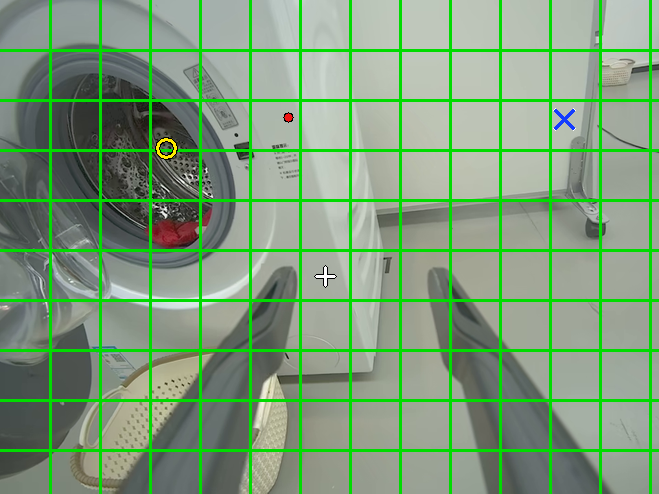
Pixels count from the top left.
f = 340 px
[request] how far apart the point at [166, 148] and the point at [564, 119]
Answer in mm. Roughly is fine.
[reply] 974 mm
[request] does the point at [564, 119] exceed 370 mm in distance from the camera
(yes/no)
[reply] yes
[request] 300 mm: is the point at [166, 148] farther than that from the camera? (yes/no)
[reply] yes
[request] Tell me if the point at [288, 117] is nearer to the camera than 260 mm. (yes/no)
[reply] no
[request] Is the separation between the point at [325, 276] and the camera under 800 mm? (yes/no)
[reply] yes
